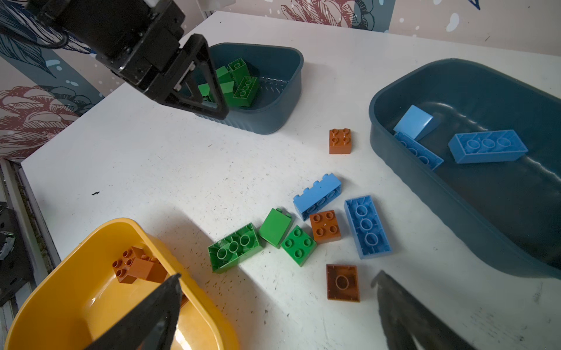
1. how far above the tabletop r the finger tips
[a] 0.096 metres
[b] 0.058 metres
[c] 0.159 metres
[c] 0.159 metres
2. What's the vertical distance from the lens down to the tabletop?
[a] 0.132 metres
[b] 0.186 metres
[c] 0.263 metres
[c] 0.263 metres
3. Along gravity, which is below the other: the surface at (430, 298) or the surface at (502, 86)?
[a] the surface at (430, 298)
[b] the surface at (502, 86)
[a] the surface at (430, 298)
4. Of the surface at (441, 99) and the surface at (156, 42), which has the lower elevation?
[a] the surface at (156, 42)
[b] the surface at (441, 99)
[b] the surface at (441, 99)
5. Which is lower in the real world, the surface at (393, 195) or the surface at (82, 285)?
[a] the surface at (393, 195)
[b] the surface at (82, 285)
[a] the surface at (393, 195)
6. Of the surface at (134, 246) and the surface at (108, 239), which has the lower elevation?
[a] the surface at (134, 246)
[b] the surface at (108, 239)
[a] the surface at (134, 246)
